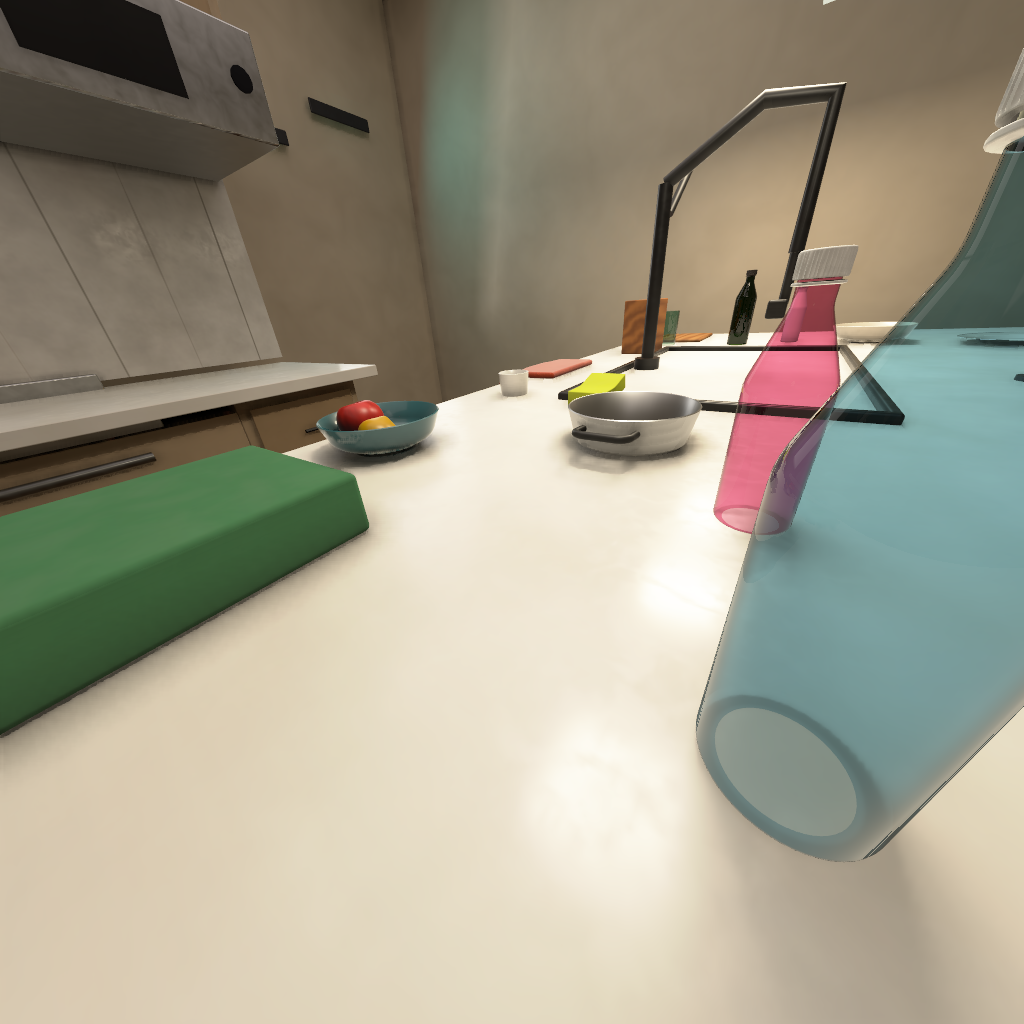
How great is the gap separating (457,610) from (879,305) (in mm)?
2729

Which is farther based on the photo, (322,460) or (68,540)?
(322,460)

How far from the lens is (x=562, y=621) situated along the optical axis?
0.779 feet

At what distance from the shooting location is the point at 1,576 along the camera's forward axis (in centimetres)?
21.6

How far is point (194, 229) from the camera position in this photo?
1.702 m

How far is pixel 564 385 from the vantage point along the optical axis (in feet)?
3.077

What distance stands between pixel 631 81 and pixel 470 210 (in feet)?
4.131

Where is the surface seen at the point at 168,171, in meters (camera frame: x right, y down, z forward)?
(-1.483, -1.470, 1.582)

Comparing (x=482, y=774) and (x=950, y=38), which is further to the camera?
(x=950, y=38)

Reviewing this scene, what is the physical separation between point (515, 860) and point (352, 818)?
0.069 metres

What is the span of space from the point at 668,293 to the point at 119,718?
9.438 feet

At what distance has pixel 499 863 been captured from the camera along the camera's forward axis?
0.136m

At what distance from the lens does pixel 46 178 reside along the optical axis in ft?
4.430

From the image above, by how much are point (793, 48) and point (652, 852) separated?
9.773 feet

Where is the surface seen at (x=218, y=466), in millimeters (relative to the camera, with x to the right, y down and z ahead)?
(-292, -45, 365)

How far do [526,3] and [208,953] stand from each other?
3.670 metres

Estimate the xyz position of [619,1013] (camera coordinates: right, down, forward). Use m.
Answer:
(0.031, 0.144, 0.105)

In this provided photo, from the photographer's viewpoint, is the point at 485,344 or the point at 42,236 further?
the point at 485,344

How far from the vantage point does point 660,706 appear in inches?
7.24

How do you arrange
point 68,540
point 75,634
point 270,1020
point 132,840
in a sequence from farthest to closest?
1. point 68,540
2. point 75,634
3. point 132,840
4. point 270,1020

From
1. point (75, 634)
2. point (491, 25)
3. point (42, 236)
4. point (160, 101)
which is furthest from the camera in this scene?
point (491, 25)

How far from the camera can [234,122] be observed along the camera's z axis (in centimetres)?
131.2

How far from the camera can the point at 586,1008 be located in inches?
4.19
